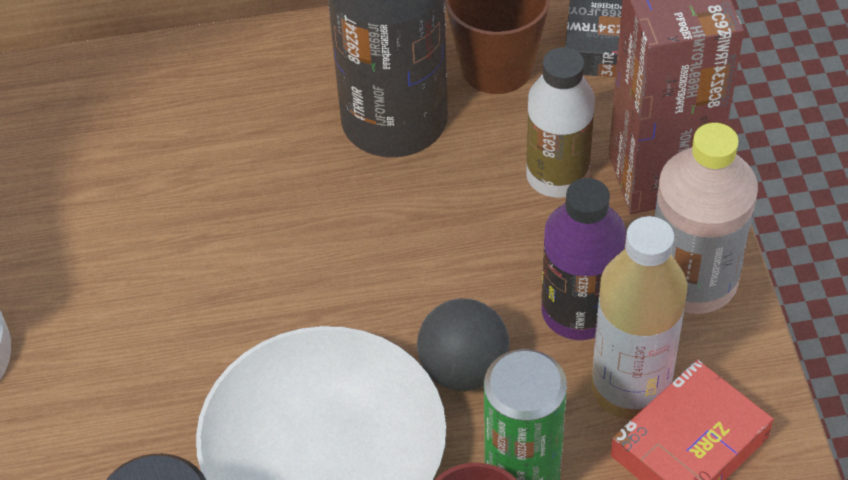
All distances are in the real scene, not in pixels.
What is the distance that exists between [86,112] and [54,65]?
6.2cm

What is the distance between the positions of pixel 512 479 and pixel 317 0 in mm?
729

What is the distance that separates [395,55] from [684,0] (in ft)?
0.72

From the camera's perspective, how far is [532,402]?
1.09 m

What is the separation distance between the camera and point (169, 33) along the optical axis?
1468mm

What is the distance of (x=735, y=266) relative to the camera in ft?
4.10

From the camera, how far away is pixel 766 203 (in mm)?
2108

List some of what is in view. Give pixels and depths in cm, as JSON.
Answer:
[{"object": "box", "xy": [668, 86], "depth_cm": 122.2}]

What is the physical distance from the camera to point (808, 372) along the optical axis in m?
1.97

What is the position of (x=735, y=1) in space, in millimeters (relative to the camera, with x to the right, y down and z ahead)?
(419, -321, 2309)

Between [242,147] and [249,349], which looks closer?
[249,349]

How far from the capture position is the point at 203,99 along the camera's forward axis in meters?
1.42

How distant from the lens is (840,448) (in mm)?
1906

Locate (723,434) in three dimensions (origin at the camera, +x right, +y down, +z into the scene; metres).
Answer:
(0.208, 0.135, 1.191)

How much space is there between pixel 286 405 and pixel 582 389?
21.5 cm

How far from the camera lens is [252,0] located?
169.2 centimetres

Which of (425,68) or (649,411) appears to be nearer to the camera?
(649,411)
